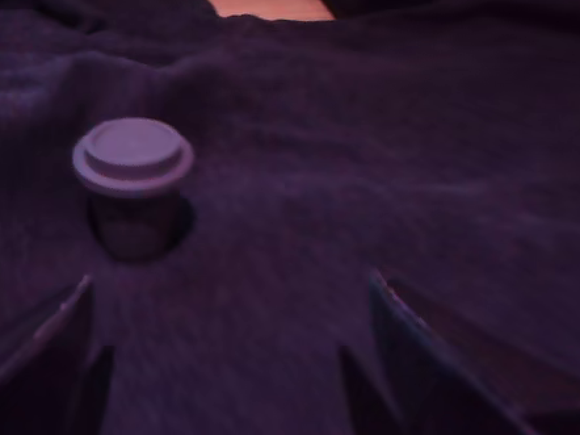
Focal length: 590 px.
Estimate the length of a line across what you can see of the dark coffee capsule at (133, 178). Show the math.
Actual size ≈ 4.5 cm
Endpoints: (133, 118), (133, 259)
Apparent size = 259 − 118 = 141 px
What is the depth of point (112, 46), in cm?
28.4
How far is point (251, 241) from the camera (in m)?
0.20
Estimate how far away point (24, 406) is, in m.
0.09
